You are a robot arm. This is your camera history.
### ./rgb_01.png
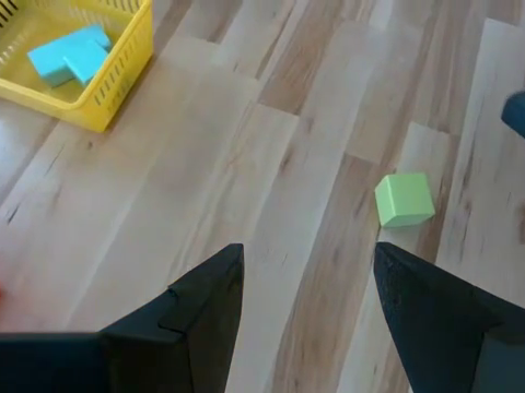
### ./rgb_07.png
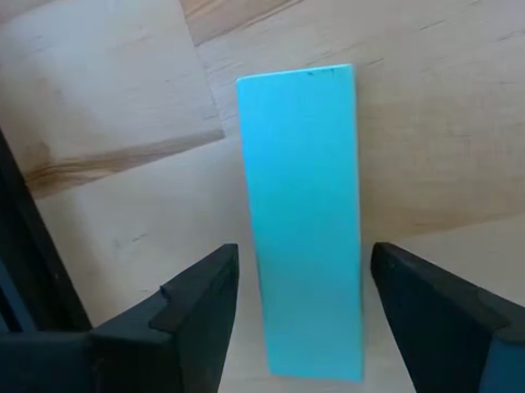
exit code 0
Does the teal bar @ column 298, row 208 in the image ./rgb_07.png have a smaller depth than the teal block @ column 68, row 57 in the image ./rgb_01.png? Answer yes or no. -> yes
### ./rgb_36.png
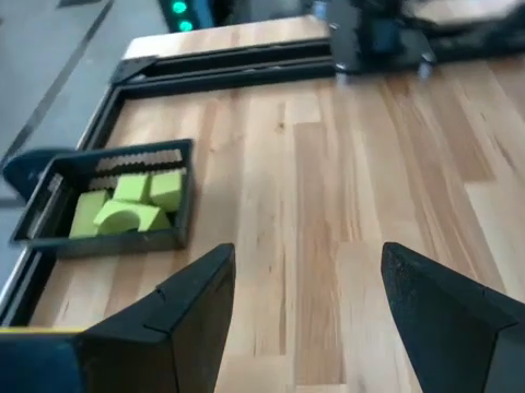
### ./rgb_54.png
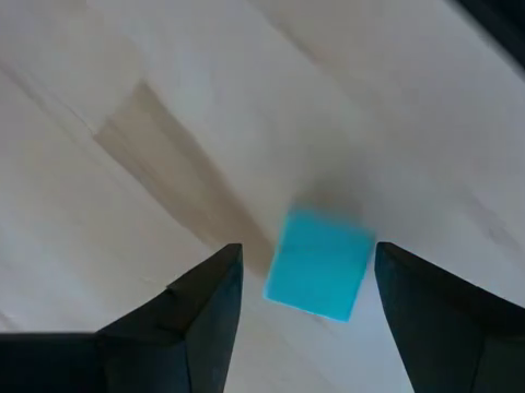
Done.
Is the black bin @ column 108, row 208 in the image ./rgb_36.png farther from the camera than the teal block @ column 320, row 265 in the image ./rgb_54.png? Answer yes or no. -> yes
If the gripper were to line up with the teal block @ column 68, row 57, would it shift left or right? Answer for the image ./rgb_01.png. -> left
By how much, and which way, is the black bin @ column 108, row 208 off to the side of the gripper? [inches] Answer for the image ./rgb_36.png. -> left 7 in
